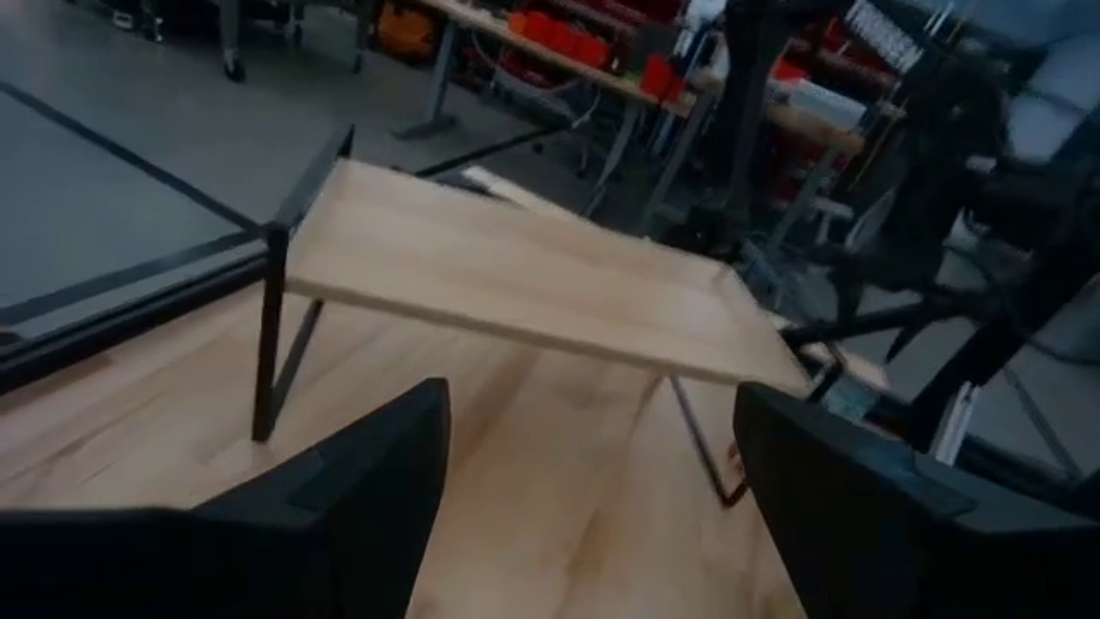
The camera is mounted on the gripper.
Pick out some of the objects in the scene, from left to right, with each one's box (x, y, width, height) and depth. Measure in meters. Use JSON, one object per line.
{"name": "red plastic bin", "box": [547, 21, 32, 36], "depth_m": 3.234}
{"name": "red plastic bin", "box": [576, 33, 34, 36], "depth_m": 3.234}
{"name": "red plastic bin", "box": [639, 55, 35, 43], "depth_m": 3.072}

